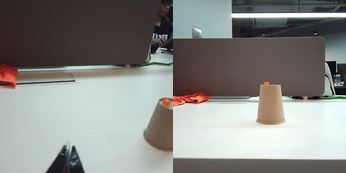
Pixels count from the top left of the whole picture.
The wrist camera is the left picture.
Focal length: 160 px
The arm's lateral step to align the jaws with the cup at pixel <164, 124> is 165 mm right.
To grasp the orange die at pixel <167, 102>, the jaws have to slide right.
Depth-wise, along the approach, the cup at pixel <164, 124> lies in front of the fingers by 185 mm.
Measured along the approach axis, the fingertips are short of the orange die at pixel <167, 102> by 212 mm.
